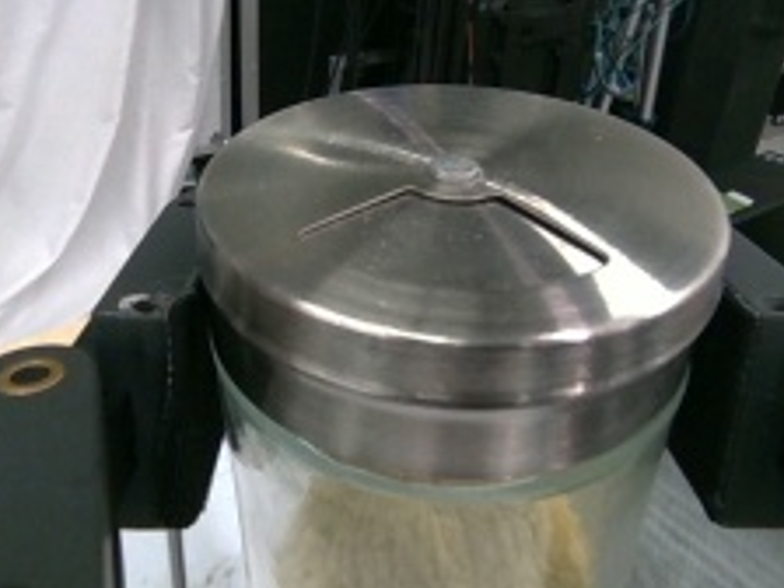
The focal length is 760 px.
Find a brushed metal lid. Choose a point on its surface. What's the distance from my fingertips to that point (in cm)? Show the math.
Where the fingertips would meet: pixel (416, 238), depth ≈ 11.2 cm
Brushed metal lid: pixel (463, 239), depth ≈ 7.4 cm
Ahead = object depth - fingertip depth = 7.4 - 11.2 = -3.8 cm
Right of the fingertips ≈ 0.2 cm
Down from the fingertips ≈ -0.2 cm
Distance = √(ahead² + right² + down²) = √((-3.8)² + 0.2² + (-0.2)²) = 3.8 cm
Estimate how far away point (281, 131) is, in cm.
9.4
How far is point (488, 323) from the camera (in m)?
0.064
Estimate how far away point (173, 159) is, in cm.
179.3
